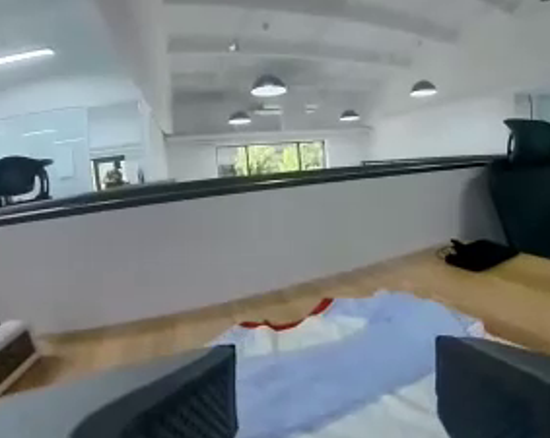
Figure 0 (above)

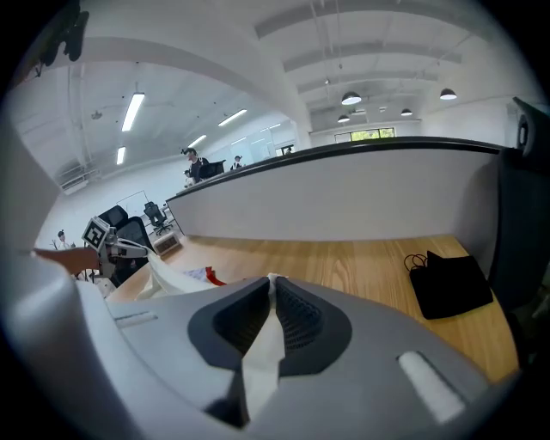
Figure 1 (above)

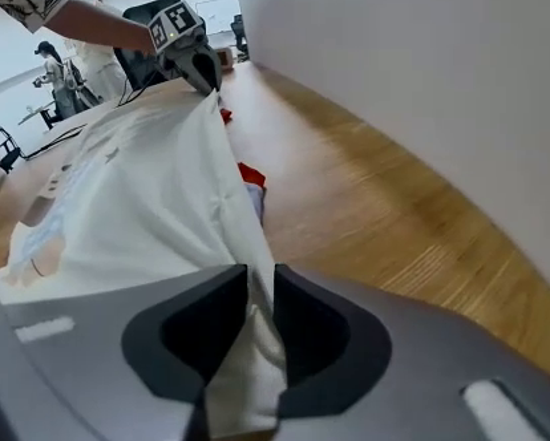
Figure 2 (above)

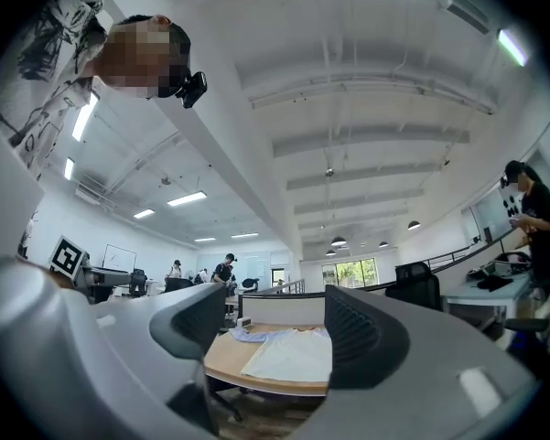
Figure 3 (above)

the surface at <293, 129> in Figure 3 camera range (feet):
7.8
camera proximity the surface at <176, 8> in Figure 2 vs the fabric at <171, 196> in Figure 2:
fabric at <171, 196> in Figure 2
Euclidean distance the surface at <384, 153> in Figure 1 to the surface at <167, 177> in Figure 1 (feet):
22.1
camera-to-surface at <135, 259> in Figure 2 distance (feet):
0.4
